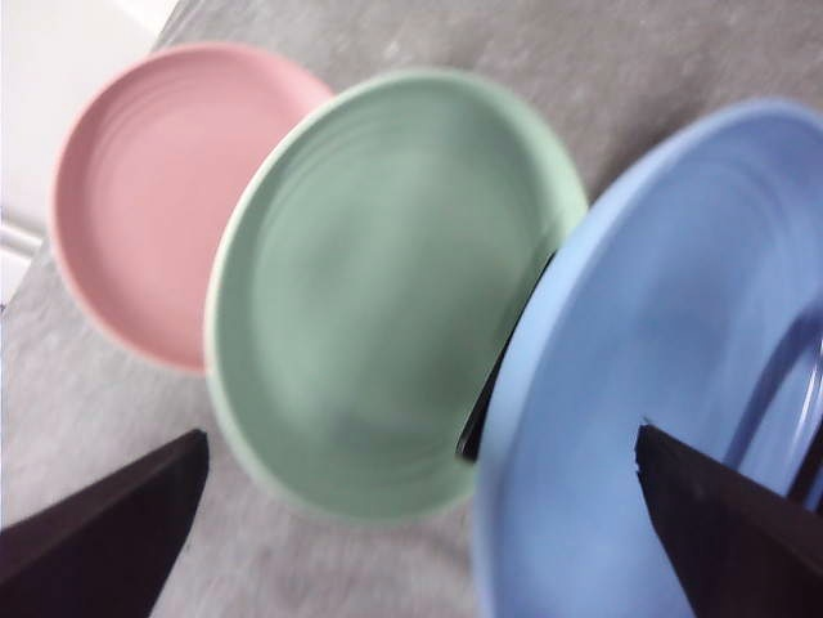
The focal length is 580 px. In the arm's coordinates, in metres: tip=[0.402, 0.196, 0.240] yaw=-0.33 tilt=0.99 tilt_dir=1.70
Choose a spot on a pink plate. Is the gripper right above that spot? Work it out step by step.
Pink plate: at (163, 151)
Going straight down, the gripper lands at: (516, 483)
Error right in the image ≈ -0.217 m
Error up in the image ≈ 0.216 m
Image right, in the arm's axes = (cos(yaw), sin(yaw)) = (cos(-0.33), sin(-0.33)) = (0.946, -0.324)
Image up, in the arm's axes = (-sin(yaw), cos(yaw)) = (0.324, 0.946)
Move = error right × image right + error up × image up = -0.217 × (0.946, -0.324) + 0.216 × (0.324, 0.946) = (-0.135, 0.275) m
New position = tip + move = (0.402, 0.196) + (-0.135, 0.275) = (0.267, 0.471) m
Distance to move = √((-0.135)² + 0.275²) = 0.306 m
Lined up (within 0.02 m)? 0.306 ≥ 0.02, so no
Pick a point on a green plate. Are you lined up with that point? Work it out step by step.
Green plate: at (390, 238)
Going straight down, the gripper lands at: (516, 483)
Error right in the image ≈ -0.064 m
Error up in the image ≈ 0.115 m
Image right, in the arm's axes = (cos(yaw), sin(yaw)) = (cos(-0.33), sin(-0.33)) = (0.946, -0.324)
Image up, in the arm's axes = (-sin(yaw), cos(yaw)) = (0.324, 0.946)
Move = error right × image right + error up × image up = -0.064 × (0.946, -0.324) + 0.115 × (0.324, 0.946) = (-0.023, 0.130) m
New position = tip + move = (0.402, 0.196) + (-0.023, 0.130) = (0.379, 0.326) m
Distance to move = √((-0.023)² + 0.130²) = 0.132 m
Lined up (within 0.02 m)? 0.132 ≥ 0.02, so no
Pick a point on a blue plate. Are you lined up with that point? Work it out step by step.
Blue plate: at (673, 316)
Going straight down, the gripper lands at: (516, 483)
Error right in the image ≈ 0.042 m
Error up in the image ≈ 0.053 m
Image right, in the arm's axes = (cos(yaw), sin(yaw)) = (cos(-0.33), sin(-0.33)) = (0.946, -0.324)
Image up, in the arm's axes = (-sin(yaw), cos(yaw)) = (0.324, 0.946)
Move = error right × image right + error up × image up = 0.042 × (0.946, -0.324) + 0.053 × (0.324, 0.946) = (0.057, 0.037) m
New position = tip + move = (0.402, 0.196) + (0.057, 0.037) = (0.459, 0.233) m
Distance to move = √(0.057² + 0.037²) = 0.068 m
Lined up (within 0.02 m)? 0.068 ≥ 0.02, so no
